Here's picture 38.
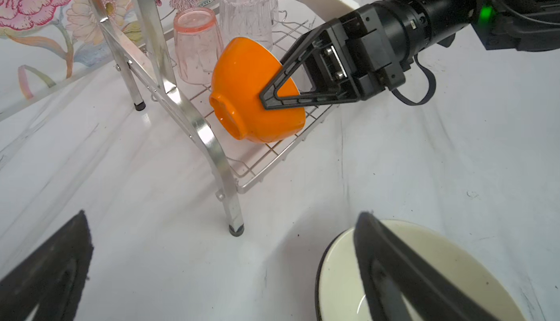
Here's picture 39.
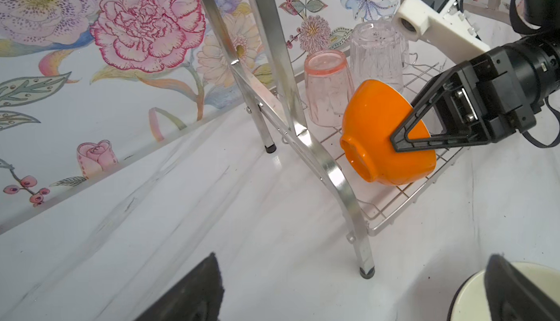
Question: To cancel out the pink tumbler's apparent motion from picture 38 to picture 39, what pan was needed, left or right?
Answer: right

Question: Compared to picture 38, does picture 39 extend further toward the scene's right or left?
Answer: left

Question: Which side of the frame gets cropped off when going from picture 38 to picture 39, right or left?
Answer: right

